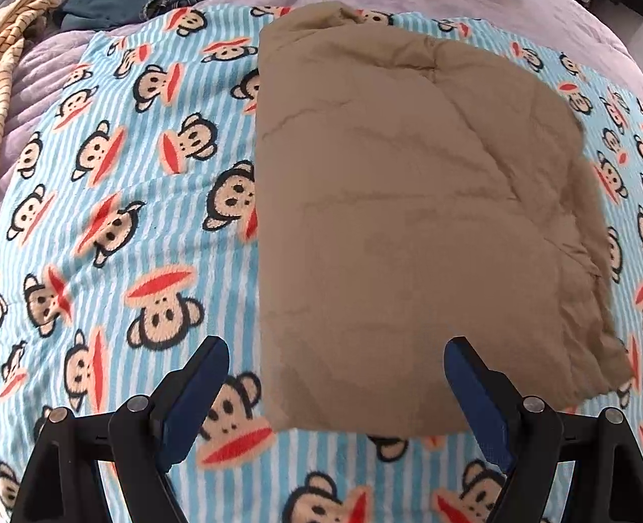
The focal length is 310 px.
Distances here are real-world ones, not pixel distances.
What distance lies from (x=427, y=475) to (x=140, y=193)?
14.42 inches

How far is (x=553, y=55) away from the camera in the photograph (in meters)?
0.372

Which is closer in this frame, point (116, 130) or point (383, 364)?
point (383, 364)

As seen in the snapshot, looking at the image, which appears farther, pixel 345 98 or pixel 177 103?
pixel 177 103

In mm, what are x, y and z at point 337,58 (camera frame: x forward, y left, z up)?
(204, -12, 160)

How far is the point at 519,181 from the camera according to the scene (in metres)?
0.166

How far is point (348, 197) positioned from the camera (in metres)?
0.174

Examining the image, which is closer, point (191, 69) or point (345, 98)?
point (345, 98)

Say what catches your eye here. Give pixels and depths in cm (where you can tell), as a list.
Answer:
- monkey-print blanket [130, 264]: 24.5 cm
- tan jacket [412, 213]

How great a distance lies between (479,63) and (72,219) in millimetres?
417

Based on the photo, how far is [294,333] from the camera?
0.530 ft

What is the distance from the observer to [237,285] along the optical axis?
0.802ft

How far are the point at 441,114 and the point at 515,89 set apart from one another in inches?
2.78

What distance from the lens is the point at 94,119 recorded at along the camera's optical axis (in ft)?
0.945

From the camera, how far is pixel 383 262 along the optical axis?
16.2cm

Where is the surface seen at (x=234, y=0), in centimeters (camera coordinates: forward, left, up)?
(39.5, 16.7, 47.9)

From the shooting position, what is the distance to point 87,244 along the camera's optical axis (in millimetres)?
244

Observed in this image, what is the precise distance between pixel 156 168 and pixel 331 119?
0.200 metres
